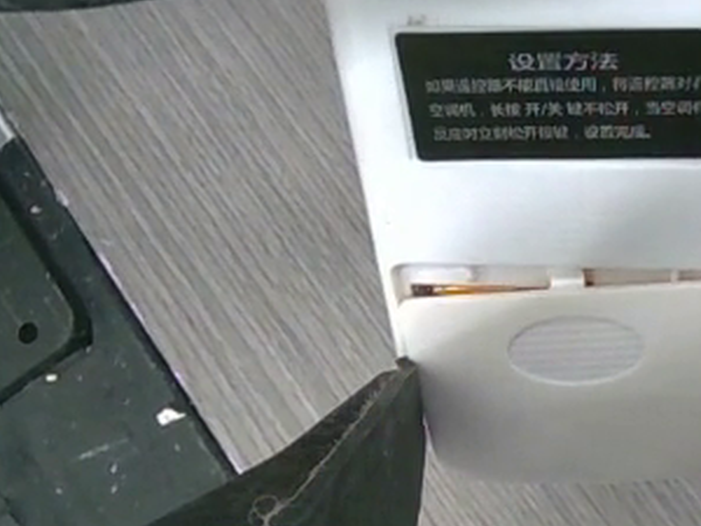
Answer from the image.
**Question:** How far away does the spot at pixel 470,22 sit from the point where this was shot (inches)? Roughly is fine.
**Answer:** 4 in, roughly.

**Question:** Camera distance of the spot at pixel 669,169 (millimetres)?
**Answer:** I'd estimate 116 mm.

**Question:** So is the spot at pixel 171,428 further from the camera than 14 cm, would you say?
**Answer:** Yes

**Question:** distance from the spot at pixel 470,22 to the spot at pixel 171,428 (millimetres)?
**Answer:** The distance is about 241 mm.

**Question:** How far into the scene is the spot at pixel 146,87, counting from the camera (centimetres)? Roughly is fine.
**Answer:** The spot at pixel 146,87 sits about 35 cm away.

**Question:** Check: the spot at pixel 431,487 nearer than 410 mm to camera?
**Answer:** Yes

